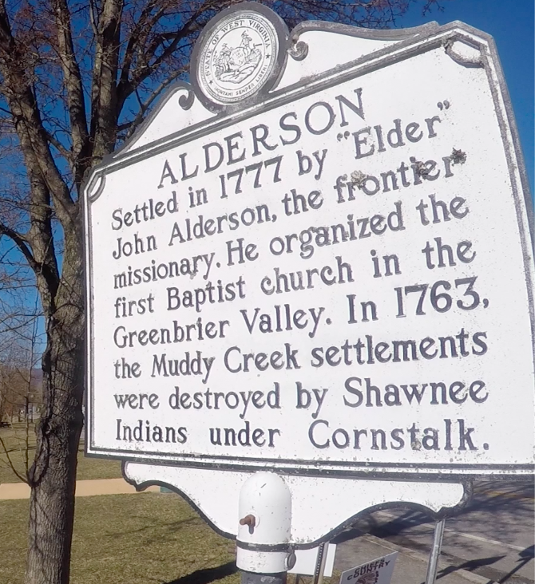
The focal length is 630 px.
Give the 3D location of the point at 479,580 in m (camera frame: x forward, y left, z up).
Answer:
(7.21, -2.43, -3.30)

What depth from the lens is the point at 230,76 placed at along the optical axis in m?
2.00

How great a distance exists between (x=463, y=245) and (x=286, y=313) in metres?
0.52

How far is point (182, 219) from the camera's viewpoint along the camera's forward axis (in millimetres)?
2033

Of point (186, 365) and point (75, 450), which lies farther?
point (75, 450)

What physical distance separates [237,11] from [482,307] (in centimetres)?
121

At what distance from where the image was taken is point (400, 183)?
1.59 m

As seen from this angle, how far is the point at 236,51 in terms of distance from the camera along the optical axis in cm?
197

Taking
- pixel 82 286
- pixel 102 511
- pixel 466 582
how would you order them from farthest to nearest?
pixel 102 511, pixel 466 582, pixel 82 286

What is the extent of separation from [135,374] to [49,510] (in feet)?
8.53

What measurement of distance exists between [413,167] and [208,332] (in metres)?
0.76

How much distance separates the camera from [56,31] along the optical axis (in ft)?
16.0

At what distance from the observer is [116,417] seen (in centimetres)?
211

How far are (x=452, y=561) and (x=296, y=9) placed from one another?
7.06 meters

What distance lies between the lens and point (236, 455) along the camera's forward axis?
5.86 feet

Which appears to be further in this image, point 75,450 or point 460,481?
point 75,450

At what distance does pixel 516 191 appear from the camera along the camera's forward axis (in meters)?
1.41

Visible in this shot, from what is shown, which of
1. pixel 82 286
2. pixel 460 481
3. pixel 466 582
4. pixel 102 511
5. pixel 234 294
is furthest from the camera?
pixel 102 511

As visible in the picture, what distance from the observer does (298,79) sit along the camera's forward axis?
185 centimetres

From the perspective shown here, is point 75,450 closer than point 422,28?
No

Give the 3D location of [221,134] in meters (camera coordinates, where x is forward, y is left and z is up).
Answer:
(1.98, 0.14, 0.50)

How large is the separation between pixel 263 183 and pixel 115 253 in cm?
65

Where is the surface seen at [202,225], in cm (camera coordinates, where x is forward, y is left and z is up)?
(198, 20, 21)
